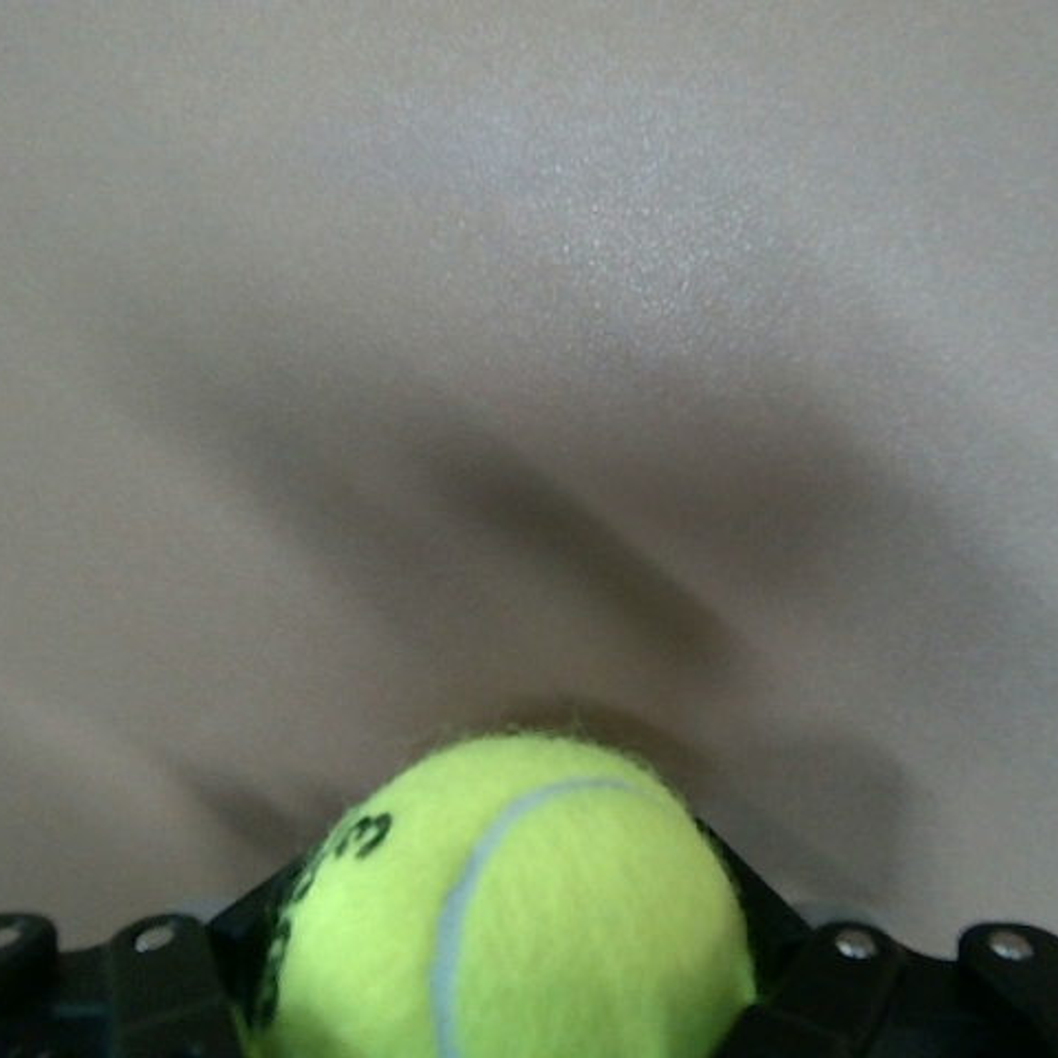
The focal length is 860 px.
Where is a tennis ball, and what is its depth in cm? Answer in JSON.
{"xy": [523, 898], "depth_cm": 9.8}
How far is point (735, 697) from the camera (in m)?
0.143
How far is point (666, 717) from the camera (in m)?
0.145
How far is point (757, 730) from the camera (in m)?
0.144
